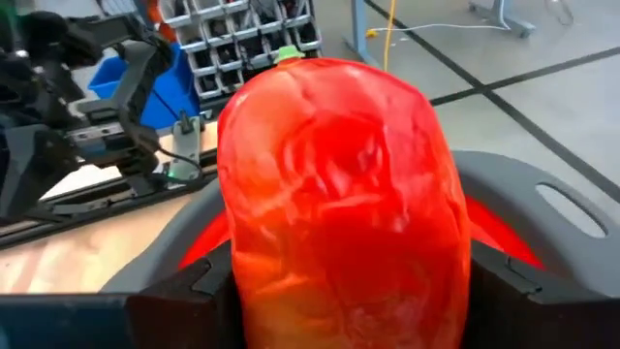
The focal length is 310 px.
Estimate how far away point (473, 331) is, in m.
0.071
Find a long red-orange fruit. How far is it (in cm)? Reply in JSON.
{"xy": [339, 177], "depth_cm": 6.6}
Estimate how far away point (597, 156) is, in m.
1.473
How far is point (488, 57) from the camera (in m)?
2.202
